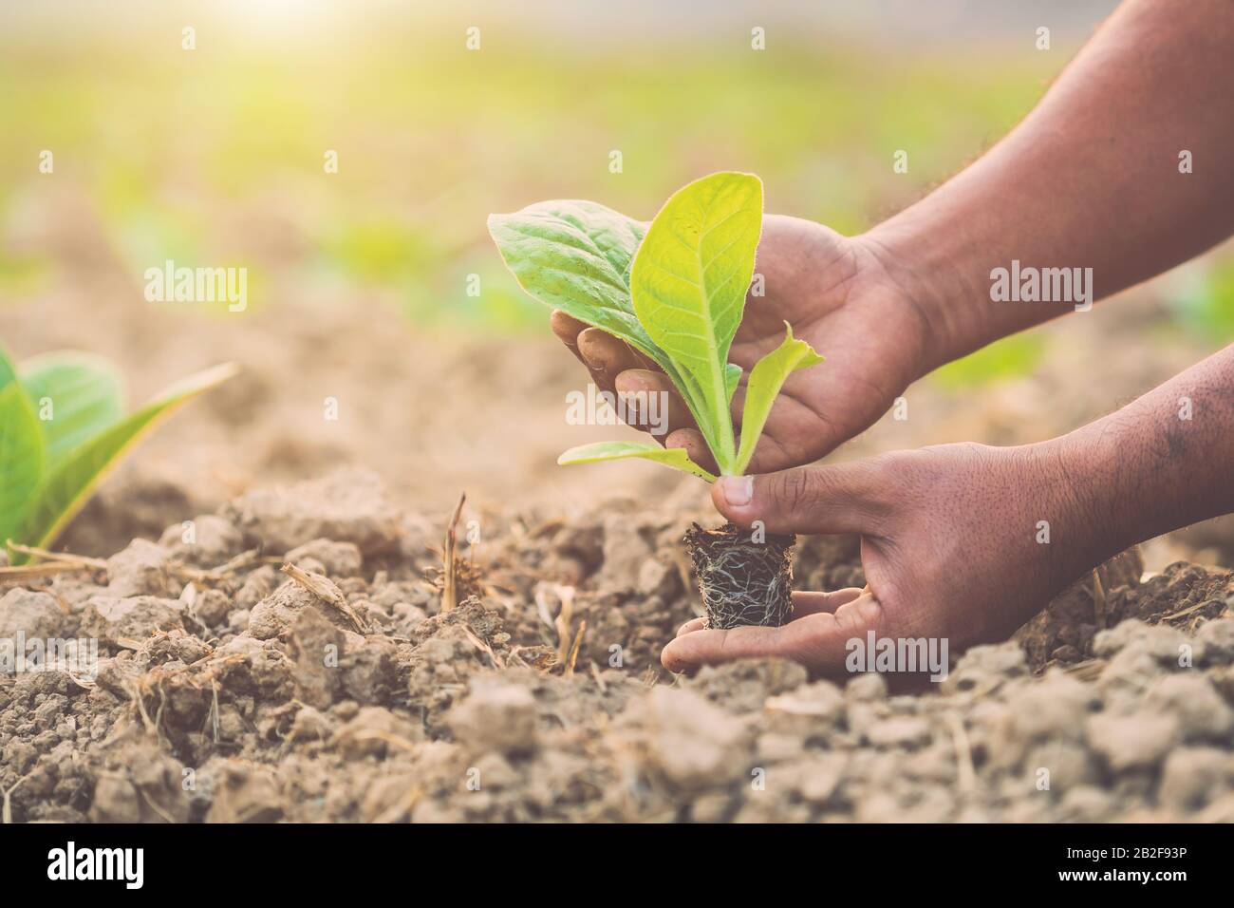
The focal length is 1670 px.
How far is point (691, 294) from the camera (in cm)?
66.3
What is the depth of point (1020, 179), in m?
0.788
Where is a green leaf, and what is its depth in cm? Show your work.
Position in the image: (701, 287)
Endpoints: (703, 178), (720, 469)
Size in pixels = sqrt((720 - 703)^2 + (469 - 178)^2) = 291 px
Actual size ≈ 11.5 cm
Distance = focal length * actual size / size in pixels = 1670 * 11.5 / 291 = 66.0 cm
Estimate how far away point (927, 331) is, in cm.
78.7
